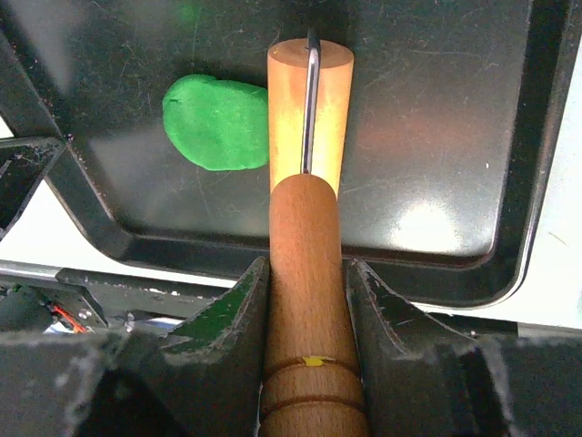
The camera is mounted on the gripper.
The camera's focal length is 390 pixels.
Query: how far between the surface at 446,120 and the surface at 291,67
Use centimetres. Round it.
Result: 9 centimetres
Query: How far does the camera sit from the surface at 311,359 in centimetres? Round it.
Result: 10 centimetres
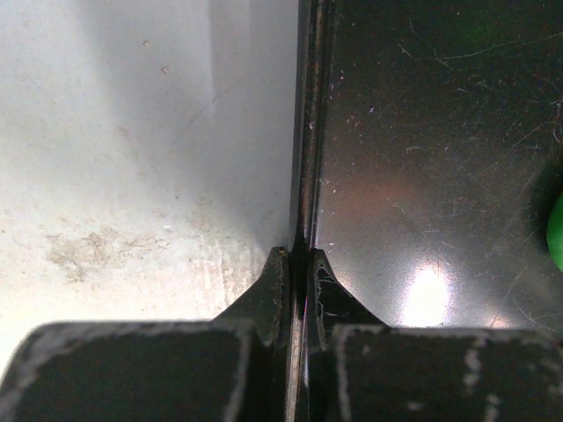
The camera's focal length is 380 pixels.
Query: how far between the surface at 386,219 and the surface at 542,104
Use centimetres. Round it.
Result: 8 centimetres
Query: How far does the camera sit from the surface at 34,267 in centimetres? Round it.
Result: 14 centimetres
